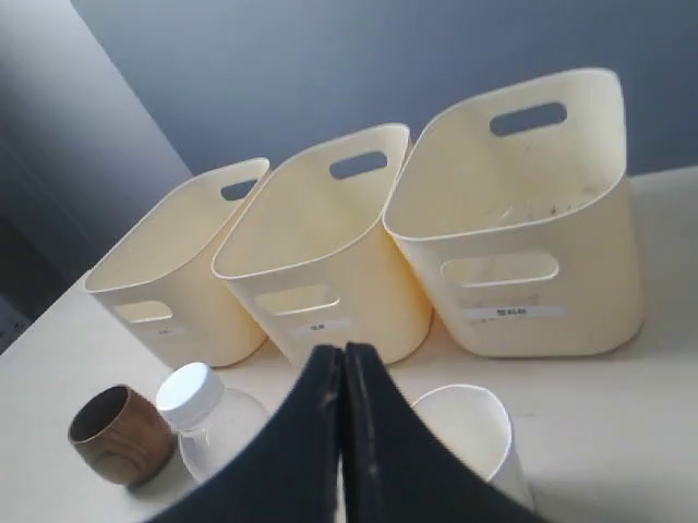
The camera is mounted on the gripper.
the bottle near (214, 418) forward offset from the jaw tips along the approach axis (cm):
18.2
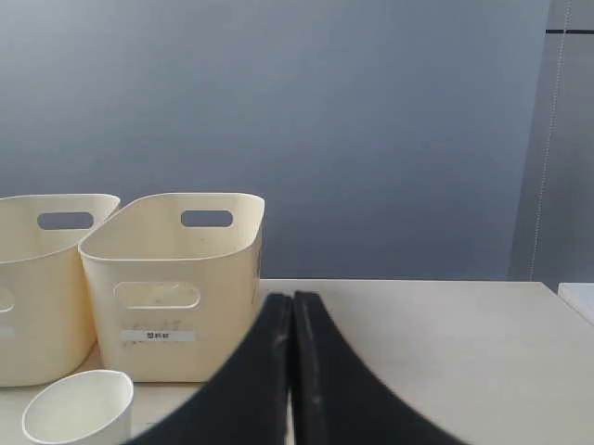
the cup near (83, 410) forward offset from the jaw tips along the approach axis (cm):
18.2
